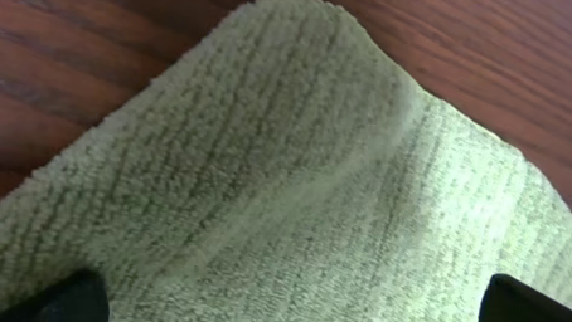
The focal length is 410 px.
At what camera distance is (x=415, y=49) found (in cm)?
15.8

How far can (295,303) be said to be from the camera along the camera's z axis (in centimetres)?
13.3

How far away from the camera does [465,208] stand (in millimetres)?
168

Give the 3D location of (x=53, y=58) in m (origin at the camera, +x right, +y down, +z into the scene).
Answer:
(-0.058, -0.026, 0.101)

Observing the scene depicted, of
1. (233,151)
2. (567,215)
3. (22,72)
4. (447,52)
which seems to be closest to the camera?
(22,72)

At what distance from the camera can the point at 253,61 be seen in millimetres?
122

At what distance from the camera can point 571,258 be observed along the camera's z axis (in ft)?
0.643

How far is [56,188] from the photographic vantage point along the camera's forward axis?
0.100 metres

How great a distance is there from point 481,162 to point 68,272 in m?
0.155

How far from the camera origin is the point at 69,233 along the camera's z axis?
3.96 inches

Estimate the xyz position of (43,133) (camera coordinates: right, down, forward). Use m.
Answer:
(-0.060, -0.007, 0.101)

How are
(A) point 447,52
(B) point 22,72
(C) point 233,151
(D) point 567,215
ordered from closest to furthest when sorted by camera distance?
(B) point 22,72 → (C) point 233,151 → (A) point 447,52 → (D) point 567,215

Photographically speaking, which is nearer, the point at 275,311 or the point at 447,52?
the point at 275,311

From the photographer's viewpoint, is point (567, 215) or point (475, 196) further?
point (567, 215)

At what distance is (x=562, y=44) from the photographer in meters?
0.206

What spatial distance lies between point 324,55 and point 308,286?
76mm

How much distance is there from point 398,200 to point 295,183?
45mm

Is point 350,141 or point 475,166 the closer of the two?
point 350,141

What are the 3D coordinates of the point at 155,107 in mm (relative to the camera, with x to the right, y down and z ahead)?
(-35, -15, 111)

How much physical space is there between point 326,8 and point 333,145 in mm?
46

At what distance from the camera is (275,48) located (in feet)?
0.411

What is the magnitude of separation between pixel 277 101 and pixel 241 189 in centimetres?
2.9

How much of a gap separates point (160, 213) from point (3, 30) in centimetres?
5.8
